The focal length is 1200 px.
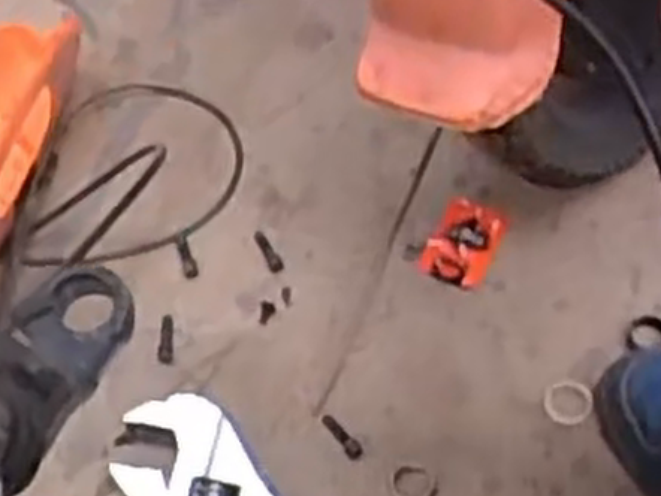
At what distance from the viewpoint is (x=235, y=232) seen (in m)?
0.92

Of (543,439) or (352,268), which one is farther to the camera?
(352,268)

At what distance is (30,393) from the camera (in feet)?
1.62

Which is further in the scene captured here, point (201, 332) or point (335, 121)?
point (335, 121)

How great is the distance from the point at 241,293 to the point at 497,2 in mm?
304

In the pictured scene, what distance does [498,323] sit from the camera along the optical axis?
845 millimetres

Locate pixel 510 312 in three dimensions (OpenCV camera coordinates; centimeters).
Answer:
(13.0, 4.7, 85.5)

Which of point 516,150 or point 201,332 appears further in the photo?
point 201,332

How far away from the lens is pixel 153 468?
0.78m

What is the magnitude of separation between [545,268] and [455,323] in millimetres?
86

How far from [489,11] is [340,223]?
266 mm

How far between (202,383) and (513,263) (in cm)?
24.4

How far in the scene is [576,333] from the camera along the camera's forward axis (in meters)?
0.84

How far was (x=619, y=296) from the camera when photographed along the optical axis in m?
0.86

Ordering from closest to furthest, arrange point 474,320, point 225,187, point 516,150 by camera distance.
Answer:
point 516,150 → point 474,320 → point 225,187

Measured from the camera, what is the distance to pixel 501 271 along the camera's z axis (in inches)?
34.66

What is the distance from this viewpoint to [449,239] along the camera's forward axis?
89.4cm

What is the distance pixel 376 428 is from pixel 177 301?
0.603 feet

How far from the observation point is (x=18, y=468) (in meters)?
0.48

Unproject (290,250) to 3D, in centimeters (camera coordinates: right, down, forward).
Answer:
(-2.9, 0.2, 90.5)

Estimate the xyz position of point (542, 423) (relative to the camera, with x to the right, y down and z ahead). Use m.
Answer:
(0.145, 0.121, 0.809)

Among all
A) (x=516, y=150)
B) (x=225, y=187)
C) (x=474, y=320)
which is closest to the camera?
(x=516, y=150)

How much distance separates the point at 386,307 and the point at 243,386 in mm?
119
